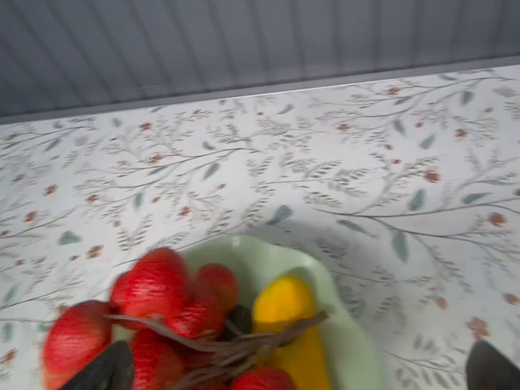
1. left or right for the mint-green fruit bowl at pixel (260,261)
Looks like left.
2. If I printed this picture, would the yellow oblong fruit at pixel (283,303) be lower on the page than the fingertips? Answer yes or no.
No.
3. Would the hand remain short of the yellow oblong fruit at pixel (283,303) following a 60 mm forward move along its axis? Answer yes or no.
yes
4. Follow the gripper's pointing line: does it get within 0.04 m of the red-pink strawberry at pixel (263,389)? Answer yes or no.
no
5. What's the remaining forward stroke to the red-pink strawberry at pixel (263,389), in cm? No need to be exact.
About 5 cm along the axis.
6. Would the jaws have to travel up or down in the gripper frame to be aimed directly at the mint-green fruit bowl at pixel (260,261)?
You'd move down.
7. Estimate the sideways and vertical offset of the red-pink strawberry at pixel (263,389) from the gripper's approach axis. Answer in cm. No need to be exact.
The alignment correction needed for the red-pink strawberry at pixel (263,389) in the tool frame is 2 cm to the left and 9 cm down.
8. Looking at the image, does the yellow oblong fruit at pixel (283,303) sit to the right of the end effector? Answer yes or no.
no
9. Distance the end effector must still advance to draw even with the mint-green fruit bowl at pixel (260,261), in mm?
163 mm along the approach axis.
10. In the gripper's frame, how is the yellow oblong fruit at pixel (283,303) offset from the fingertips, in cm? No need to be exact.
Move the gripper 1 cm to the left, 11 cm down and 12 cm forward.
